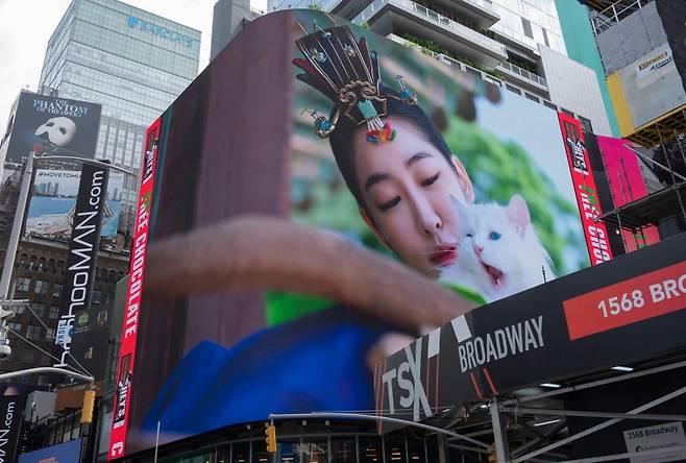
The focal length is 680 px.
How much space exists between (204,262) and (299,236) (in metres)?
5.40

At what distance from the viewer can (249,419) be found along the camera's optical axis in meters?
27.4

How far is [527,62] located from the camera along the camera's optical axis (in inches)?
2916

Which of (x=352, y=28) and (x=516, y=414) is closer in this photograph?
(x=516, y=414)

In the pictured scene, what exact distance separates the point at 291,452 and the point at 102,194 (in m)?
40.5

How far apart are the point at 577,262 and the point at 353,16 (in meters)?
38.3

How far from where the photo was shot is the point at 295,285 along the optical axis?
98.2ft

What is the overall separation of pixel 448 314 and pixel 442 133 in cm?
1077

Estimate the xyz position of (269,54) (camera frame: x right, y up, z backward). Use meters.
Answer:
(-3.81, 9.17, -35.16)

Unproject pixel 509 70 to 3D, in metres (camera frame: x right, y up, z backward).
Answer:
(17.07, 16.53, -69.56)

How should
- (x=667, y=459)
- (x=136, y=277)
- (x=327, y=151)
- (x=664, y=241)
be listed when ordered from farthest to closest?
(x=136, y=277) → (x=327, y=151) → (x=667, y=459) → (x=664, y=241)

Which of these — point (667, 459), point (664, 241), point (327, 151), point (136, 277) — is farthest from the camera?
point (136, 277)

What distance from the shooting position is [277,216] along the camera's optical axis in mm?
31141

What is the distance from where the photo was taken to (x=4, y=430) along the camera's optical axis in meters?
42.8

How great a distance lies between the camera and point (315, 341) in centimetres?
2908

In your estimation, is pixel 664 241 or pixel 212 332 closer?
pixel 664 241

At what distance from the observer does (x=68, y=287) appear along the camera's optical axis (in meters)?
59.3

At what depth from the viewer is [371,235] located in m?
32.7

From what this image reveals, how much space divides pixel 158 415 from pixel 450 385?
68.5 feet

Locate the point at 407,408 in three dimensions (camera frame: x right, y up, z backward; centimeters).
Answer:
(172, -474, -1819)

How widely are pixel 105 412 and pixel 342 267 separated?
1963 cm

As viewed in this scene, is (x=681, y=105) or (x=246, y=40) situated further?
(x=246, y=40)

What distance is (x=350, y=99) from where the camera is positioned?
35438mm
